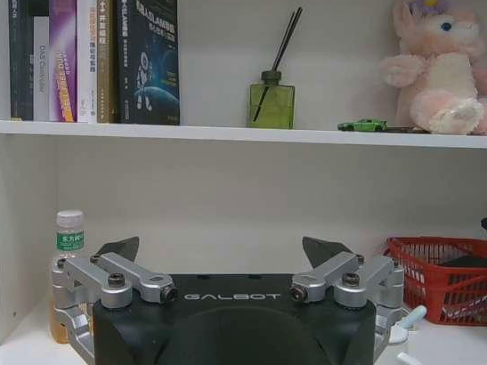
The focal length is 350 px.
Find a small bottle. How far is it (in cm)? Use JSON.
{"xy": [271, 100], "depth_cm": 70.5}
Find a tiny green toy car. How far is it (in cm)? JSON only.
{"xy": [367, 125], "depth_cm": 55.2}
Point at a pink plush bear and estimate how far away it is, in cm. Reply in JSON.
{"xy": [436, 73], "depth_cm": 63.9}
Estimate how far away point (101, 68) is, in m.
0.54
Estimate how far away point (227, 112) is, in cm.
74.2
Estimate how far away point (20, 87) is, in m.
0.56
